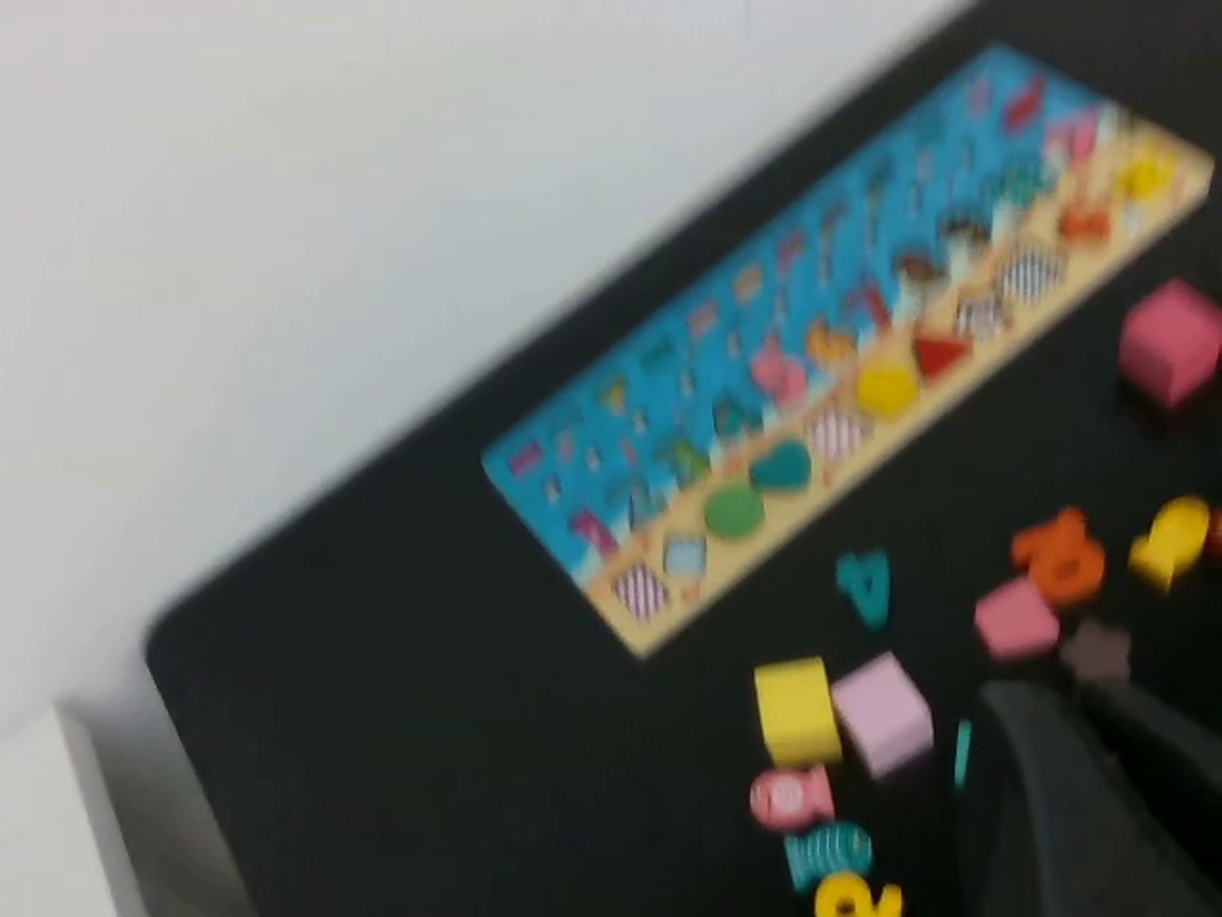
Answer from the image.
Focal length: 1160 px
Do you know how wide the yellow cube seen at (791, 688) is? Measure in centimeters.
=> About 3.7 centimeters
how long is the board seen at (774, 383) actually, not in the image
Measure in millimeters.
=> About 488 millimeters
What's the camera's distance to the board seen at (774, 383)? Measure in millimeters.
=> About 760 millimeters
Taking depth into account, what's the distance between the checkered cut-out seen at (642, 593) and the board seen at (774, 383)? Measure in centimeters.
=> About 16.7 centimeters
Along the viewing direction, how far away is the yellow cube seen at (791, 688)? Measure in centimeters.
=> About 60.7 centimeters
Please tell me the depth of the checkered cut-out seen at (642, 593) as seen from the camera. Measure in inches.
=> About 27.8 inches
